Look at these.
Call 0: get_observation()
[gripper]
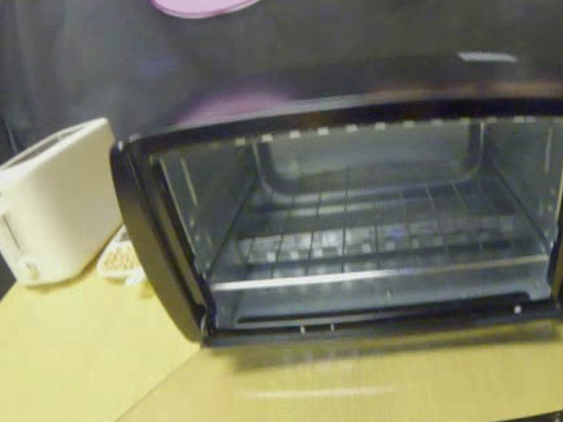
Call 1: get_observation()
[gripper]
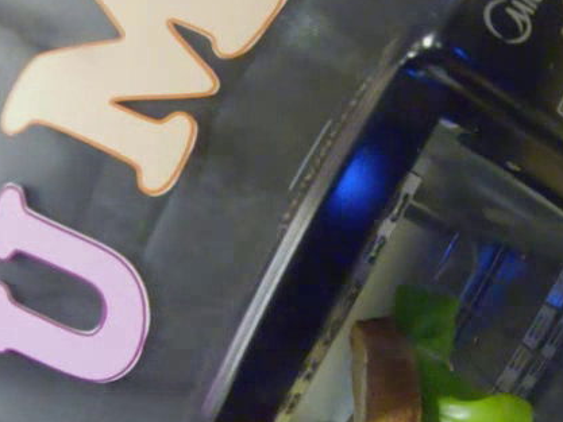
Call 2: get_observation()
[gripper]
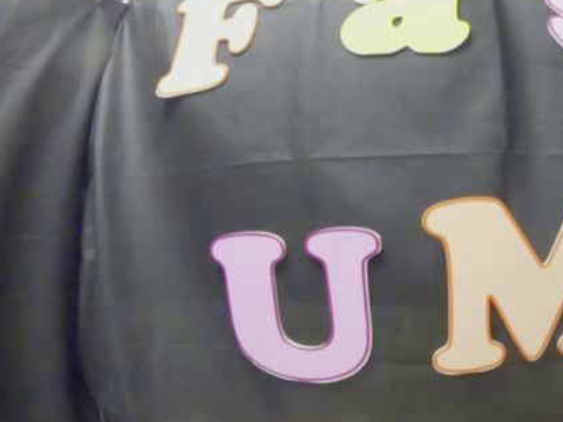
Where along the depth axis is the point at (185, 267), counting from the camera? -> 77.4 cm
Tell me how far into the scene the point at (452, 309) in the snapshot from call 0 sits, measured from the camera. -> 26.9 cm
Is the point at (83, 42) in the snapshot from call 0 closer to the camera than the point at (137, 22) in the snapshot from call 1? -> no
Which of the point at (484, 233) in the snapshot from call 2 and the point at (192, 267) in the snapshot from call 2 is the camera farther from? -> the point at (192, 267) in the snapshot from call 2
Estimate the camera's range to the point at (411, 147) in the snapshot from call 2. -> 66.6 cm
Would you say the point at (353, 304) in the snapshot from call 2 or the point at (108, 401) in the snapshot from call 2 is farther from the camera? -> the point at (108, 401) in the snapshot from call 2
